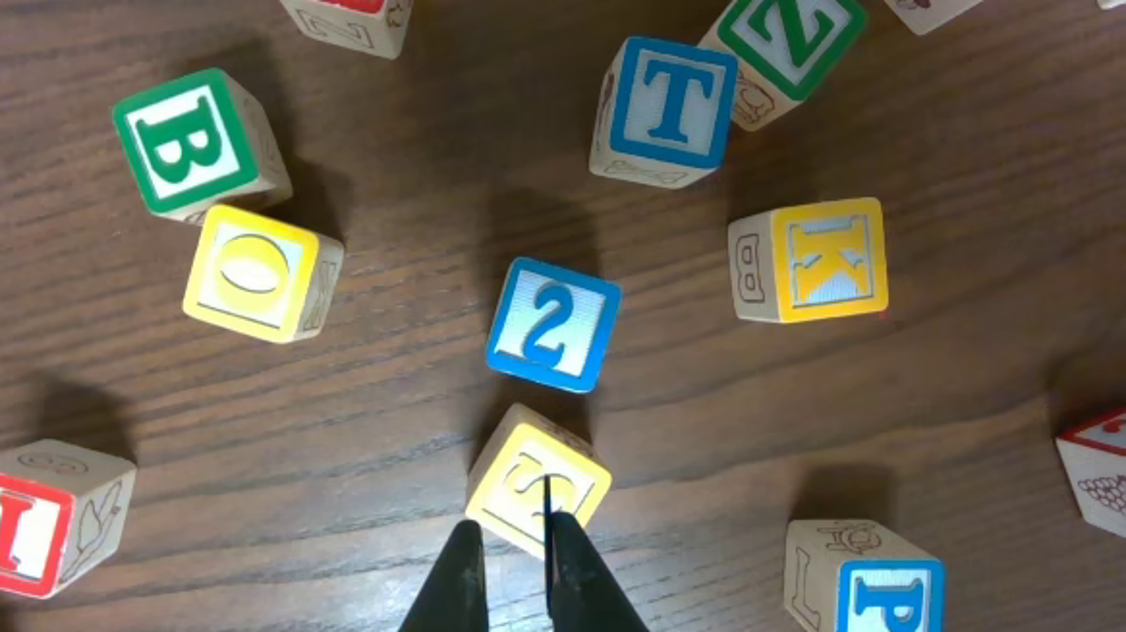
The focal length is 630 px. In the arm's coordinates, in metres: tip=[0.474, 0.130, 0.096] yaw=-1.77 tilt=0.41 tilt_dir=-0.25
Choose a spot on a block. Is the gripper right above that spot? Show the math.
Block: pixel (201, 147)
Where the gripper would land: (496, 470)
Error right in the picture ≈ -0.075 m
Error up in the picture ≈ 0.083 m
Picture right, in the arm's axes = (cos(yaw), sin(yaw)) = (cos(-1.77), sin(-1.77)) = (-0.198, -0.980)
Picture up, in the arm's axes = (-sin(yaw), cos(yaw)) = (0.980, -0.198)
Move = error right * picture right + error up * picture up = -0.075 * (-0.198, -0.980) + 0.083 * (0.980, -0.198) = (0.096, 0.057) m
Goal = tip + move = (0.474, 0.130) + (0.096, 0.057) = (0.570, 0.187) m
Length of the move = sqrt(0.096^2 + 0.057^2) = 0.112 m
Lined up (within 0.02 m)? 0.112 >= 0.02, so no
